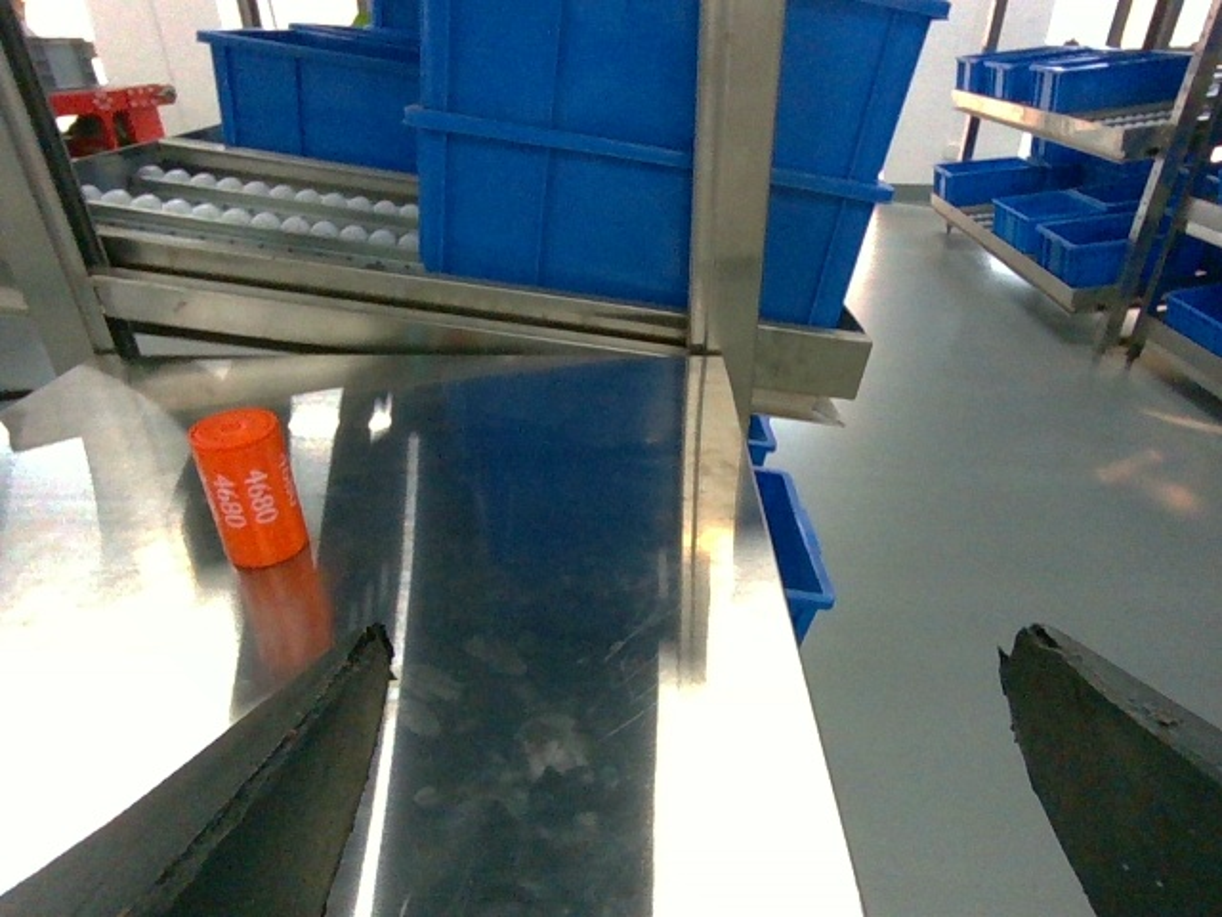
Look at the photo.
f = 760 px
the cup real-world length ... not visible
